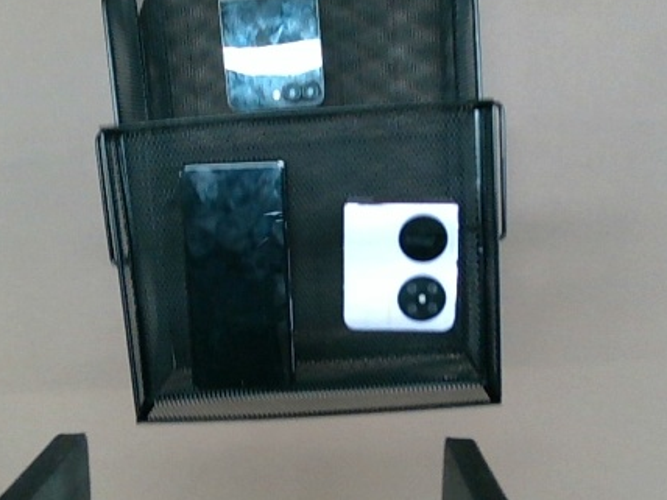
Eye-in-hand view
Input: how far between the black flip phone located at 270,50 and the lilac phone located at 399,265
I need it in centimeters. No need to be exact.
Output: 19 centimeters
Input: What's the camera's distance to the spot at pixel 128,73, in centimeters? No need to be exact.
Output: 42 centimeters
Input: What distance separates the black flip phone located at 270,50 from the camera, in centimeters? No need to be exact.
Output: 44 centimeters
Input: Which is closest to the camera between the spot at pixel 575,332 and the slab located at 237,271?
Output: the slab located at 237,271
Input: Is the lilac phone located at 399,265 nearer to the camera than the spot at pixel 610,237, or the other way round?
Output: the lilac phone located at 399,265
Input: I want to know how far the spot at pixel 27,410 is from the camera. I need it in centimeters. No need to be exact.
Output: 56 centimeters
Input: Please tell me the depth of the rack located at 479,183 as seen from the camera. I need it in centimeters. No need to be exact.
Output: 41 centimeters
